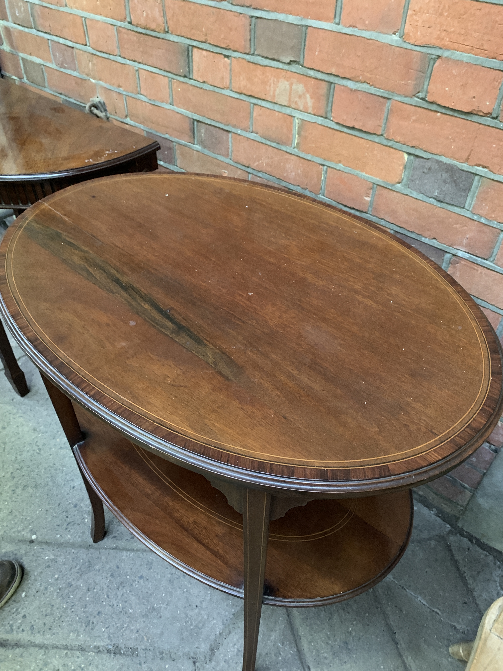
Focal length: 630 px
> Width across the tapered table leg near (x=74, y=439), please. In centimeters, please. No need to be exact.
approximately 3 centimetres
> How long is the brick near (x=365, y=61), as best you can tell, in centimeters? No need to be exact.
approximately 21 centimetres
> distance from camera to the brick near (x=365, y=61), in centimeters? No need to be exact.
approximately 110 centimetres
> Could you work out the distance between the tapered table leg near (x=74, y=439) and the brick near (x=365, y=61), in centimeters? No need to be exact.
approximately 84 centimetres
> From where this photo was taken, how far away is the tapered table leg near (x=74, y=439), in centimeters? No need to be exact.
approximately 113 centimetres
